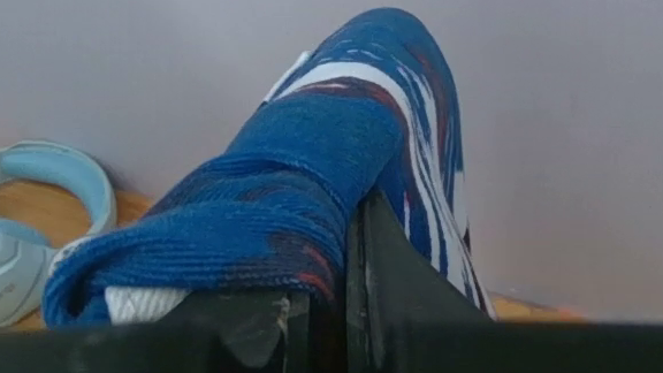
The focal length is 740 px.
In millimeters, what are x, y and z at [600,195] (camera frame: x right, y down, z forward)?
(191, 6, 528)

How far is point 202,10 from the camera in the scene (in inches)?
21.08

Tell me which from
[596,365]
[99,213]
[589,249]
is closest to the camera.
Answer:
[596,365]

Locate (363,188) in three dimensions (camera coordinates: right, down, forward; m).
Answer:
(0.005, 0.000, 0.124)

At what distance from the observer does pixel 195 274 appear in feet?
0.311

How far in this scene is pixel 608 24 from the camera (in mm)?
428

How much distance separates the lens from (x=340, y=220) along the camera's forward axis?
11.3 cm

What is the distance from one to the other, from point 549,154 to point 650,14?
131 mm

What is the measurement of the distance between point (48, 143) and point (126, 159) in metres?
0.089

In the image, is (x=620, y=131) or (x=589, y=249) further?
(x=589, y=249)

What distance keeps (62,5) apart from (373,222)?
0.538 m

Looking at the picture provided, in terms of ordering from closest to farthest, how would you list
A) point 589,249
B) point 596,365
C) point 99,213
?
1. point 596,365
2. point 589,249
3. point 99,213

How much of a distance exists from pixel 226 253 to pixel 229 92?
505 mm

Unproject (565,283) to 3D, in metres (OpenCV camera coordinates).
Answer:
(0.191, 0.078, 0.610)

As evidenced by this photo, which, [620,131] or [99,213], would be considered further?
[99,213]

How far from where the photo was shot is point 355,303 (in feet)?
0.296

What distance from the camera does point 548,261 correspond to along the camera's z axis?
0.599 metres

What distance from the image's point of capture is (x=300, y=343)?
0.254 feet

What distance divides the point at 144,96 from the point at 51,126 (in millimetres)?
142

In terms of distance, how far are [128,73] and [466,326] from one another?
0.614 m

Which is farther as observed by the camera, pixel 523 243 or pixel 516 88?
pixel 523 243

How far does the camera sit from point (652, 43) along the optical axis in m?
0.427

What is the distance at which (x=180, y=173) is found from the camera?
697 mm
